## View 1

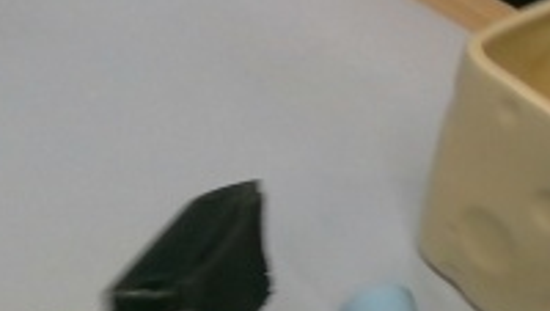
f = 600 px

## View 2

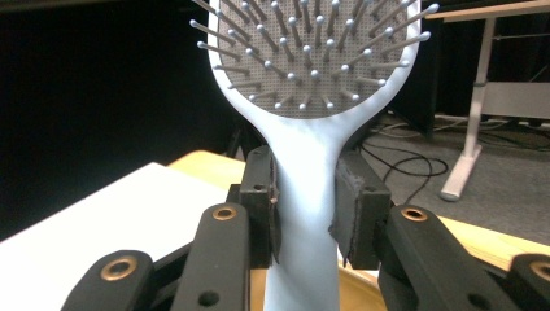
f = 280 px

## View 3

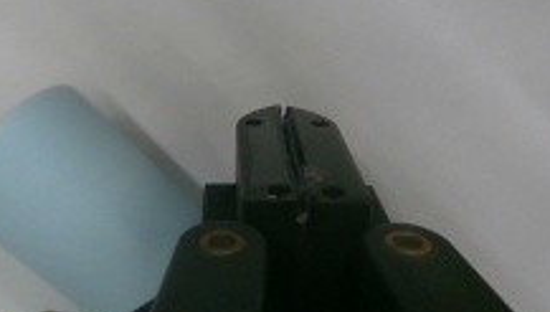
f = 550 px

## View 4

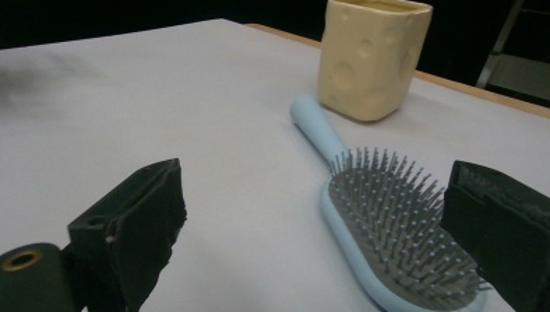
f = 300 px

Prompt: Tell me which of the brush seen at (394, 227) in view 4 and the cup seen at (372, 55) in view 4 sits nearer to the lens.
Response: the brush

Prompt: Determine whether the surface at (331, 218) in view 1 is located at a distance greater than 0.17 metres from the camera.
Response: yes

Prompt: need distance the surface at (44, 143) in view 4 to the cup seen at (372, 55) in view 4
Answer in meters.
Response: 0.305 metres

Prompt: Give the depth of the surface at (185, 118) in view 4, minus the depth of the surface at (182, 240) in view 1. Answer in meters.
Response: 0.235 metres

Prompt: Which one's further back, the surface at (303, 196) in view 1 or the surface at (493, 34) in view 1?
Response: the surface at (303, 196) in view 1

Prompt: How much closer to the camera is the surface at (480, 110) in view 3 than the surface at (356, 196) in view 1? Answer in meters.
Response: 0.161 metres

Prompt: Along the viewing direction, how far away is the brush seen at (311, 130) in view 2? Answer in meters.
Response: 0.089 metres

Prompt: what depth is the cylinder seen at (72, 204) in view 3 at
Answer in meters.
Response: 0.115 metres

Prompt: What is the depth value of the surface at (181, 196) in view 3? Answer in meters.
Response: 0.119 metres

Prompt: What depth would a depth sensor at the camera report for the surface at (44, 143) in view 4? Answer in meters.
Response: 0.271 metres

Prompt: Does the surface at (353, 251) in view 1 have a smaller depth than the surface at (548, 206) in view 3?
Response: no

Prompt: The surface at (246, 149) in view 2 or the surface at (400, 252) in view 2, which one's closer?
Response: the surface at (400, 252) in view 2

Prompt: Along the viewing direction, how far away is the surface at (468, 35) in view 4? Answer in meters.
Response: 1.572 metres

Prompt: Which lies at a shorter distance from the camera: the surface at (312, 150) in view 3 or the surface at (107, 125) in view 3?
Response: the surface at (312, 150) in view 3

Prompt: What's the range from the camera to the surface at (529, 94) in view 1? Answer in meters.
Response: 0.180 metres

